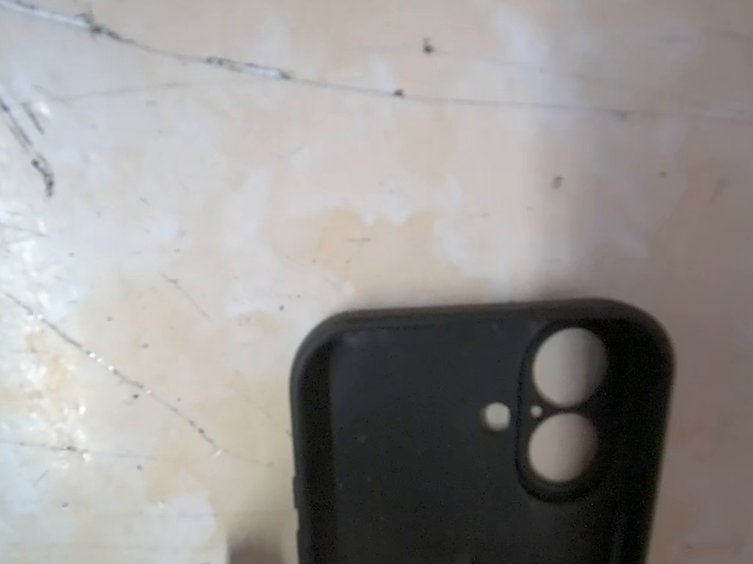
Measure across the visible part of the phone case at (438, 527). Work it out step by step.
Actual size ≈ 8.0 cm
Endpoints: (298, 527), (652, 527)
Size in the image = 652 - 298 = 354 px
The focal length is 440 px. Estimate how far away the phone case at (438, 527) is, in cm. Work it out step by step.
Distance from the camera = focal length × actual size / size in the image = 440 × 8.0 / 354 = 9.9 cm
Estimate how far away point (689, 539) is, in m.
0.110
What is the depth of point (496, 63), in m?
0.081
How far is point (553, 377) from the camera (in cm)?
9.7
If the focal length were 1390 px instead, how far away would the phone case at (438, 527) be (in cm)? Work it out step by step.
Distance from the camera = focal length × actual size / size in the image = 1390 × 8.0 / 354 = 31.4 cm
